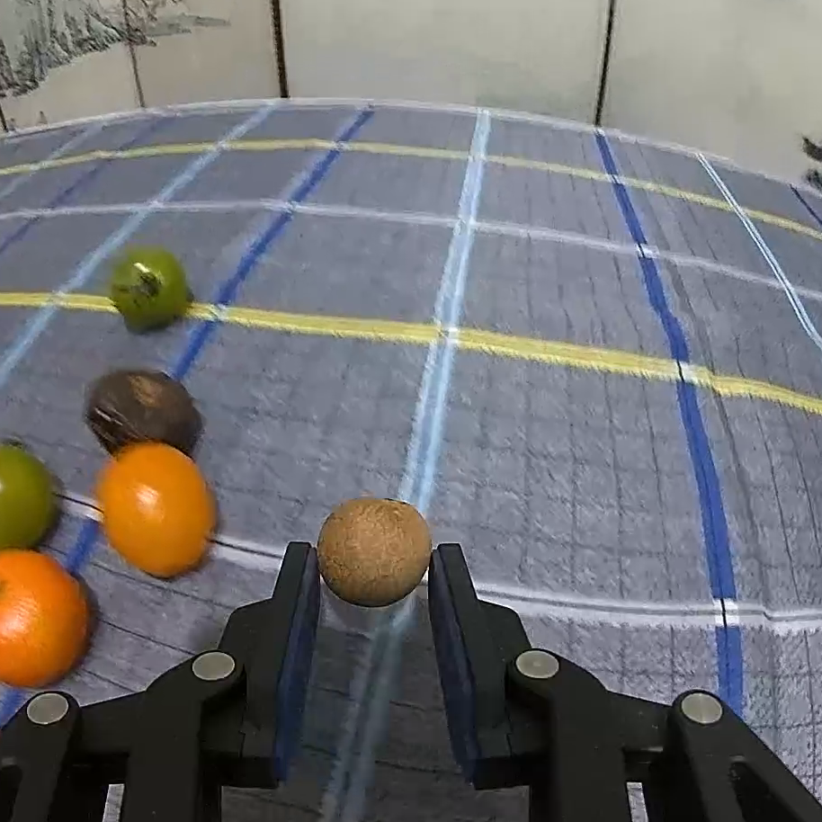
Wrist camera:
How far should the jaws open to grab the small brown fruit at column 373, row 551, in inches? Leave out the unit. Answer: 0.9
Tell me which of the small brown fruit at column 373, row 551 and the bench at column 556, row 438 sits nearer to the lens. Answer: small brown fruit
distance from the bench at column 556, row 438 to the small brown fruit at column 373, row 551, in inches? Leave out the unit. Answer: 4.3
